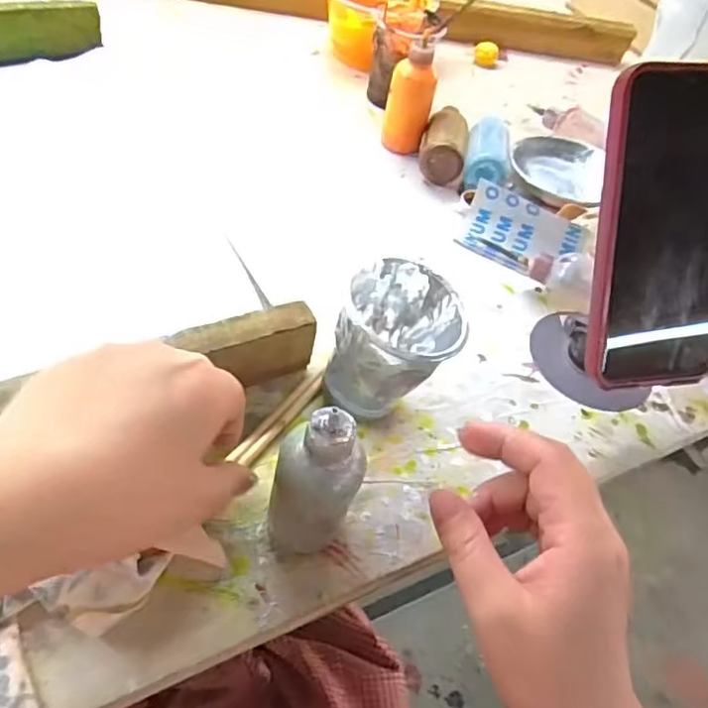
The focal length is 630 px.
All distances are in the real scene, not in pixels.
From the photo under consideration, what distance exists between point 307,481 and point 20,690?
0.14m

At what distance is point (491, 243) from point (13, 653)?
0.39m

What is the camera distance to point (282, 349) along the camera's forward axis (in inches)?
13.14

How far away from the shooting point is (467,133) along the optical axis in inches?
21.07

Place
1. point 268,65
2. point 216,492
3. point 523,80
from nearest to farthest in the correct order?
point 216,492 < point 268,65 < point 523,80

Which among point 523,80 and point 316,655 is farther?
point 523,80

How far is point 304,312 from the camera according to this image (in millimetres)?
337

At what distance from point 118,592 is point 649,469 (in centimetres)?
134.3

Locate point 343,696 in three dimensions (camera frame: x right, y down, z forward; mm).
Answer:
(-7, 229, 419)

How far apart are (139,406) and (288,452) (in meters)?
0.07

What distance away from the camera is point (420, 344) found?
1.110 feet

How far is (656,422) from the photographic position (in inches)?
15.36

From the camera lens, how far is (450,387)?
37.9 centimetres

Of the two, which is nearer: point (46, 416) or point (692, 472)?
point (46, 416)

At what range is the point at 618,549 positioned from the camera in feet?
0.81

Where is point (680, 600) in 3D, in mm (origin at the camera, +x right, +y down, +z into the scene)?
(658, 497, 1260)

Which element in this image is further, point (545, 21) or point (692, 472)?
point (692, 472)

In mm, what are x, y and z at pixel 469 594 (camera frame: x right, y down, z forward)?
(46, 97, 251)

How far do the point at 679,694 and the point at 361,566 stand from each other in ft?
3.66

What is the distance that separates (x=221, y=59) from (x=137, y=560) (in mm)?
504

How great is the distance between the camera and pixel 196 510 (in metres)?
0.24

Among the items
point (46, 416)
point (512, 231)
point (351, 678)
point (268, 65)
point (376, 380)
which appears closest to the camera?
point (46, 416)

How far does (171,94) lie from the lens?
55.9 centimetres
